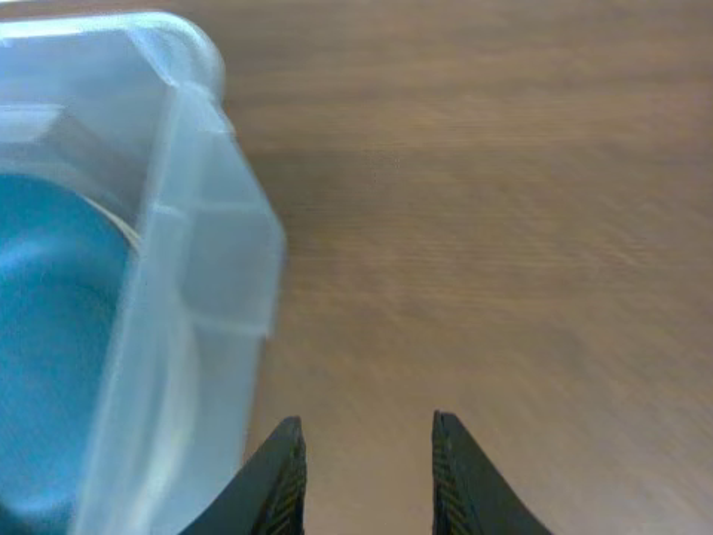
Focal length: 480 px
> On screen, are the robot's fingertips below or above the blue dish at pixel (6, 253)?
The robot's fingertips appear below the blue dish at pixel (6, 253) in the image.
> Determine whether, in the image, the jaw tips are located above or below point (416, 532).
The jaw tips appear above point (416, 532) in the image.
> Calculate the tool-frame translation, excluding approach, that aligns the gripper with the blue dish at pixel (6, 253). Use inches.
To line the gripper up with the blue dish at pixel (6, 253) in its own frame, it should move 7.6 inches left and 1.2 inches down.
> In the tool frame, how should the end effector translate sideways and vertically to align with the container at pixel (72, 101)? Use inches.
The gripper should go 5.2 inches left and 1.9 inches up.
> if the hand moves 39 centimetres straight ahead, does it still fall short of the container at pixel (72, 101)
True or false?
False
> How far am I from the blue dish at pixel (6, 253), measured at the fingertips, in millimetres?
258 millimetres.
